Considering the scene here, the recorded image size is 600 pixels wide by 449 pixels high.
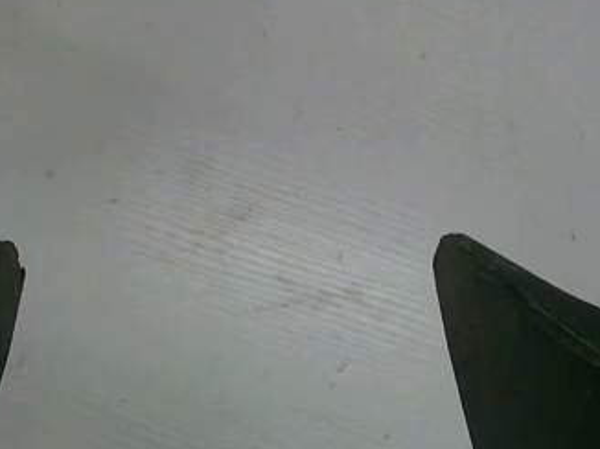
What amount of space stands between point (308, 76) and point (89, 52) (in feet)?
0.365

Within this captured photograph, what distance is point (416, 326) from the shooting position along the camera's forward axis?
36.6 centimetres

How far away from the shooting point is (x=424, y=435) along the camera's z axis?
14.11 inches

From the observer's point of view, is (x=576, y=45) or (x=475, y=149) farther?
(x=576, y=45)

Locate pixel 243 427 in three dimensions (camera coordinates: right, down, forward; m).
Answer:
(-0.026, 0.092, 0.338)

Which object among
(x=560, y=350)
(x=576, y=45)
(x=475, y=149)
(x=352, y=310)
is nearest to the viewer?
(x=560, y=350)

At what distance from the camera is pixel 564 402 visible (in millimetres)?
93

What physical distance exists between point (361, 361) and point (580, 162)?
0.165 meters

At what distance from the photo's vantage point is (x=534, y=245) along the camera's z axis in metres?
0.389

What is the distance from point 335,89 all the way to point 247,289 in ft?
0.371

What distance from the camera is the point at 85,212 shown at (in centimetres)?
33.5

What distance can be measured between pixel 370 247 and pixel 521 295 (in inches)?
10.12

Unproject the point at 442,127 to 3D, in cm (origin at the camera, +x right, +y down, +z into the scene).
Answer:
(7.5, -5.1, 38.7)

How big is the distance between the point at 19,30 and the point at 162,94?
77mm

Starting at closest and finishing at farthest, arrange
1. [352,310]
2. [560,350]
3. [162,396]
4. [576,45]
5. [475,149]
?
1. [560,350]
2. [162,396]
3. [352,310]
4. [475,149]
5. [576,45]

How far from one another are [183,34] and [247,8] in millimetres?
37

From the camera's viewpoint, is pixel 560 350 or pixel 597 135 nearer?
pixel 560 350

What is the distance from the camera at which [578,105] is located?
41.0 cm

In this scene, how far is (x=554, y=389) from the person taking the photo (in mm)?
96

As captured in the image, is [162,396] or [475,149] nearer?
[162,396]

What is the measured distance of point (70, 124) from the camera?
0.339m

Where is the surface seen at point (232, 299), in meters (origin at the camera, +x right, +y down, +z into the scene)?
(-0.032, 0.035, 0.346)

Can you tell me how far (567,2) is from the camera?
420mm
